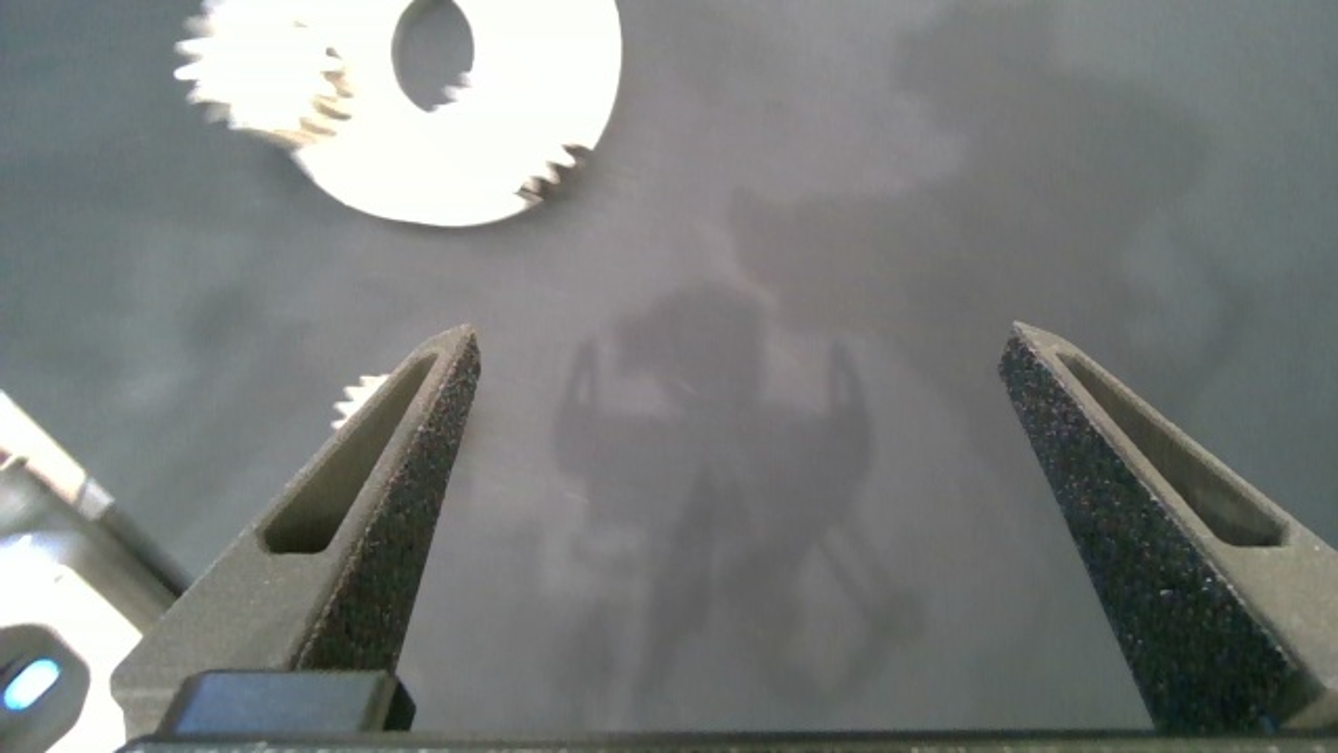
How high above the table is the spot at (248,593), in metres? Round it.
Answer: 0.22
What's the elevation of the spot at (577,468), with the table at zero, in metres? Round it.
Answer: 0.00
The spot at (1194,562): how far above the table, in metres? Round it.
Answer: 0.21
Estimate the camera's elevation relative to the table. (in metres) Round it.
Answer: 0.29
